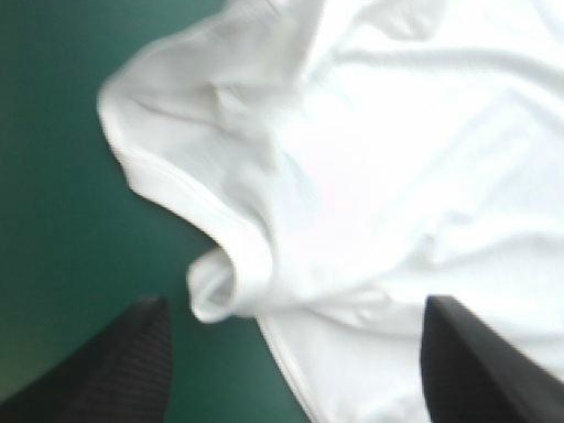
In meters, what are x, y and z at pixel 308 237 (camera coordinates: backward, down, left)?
(-0.332, 0.016, -0.016)

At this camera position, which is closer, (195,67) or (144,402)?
(144,402)

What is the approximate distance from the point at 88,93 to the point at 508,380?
31.3 cm

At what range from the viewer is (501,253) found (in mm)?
348

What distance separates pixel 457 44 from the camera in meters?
0.36

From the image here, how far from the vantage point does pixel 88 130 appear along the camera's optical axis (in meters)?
0.33

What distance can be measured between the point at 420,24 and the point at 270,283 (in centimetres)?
19.9

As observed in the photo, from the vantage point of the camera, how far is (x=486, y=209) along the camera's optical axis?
0.35 meters

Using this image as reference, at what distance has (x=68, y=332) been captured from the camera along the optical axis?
1.051ft

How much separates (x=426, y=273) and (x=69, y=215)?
0.22 m

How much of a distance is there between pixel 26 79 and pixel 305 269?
0.675ft

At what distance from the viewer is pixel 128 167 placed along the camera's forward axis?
32.9 cm

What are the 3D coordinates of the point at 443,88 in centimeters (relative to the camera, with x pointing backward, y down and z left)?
(-36.0, -8.2, -10.8)

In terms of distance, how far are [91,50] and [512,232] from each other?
0.29 metres

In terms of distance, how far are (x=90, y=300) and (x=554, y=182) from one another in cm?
30.1

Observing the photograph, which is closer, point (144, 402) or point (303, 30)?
point (144, 402)

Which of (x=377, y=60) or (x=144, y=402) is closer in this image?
(x=144, y=402)

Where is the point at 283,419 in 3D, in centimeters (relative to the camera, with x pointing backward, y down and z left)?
(-32.5, 12.1, -0.1)

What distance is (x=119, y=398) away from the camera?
9.1cm

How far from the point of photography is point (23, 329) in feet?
1.04

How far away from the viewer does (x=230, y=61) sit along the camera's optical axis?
1.132 feet
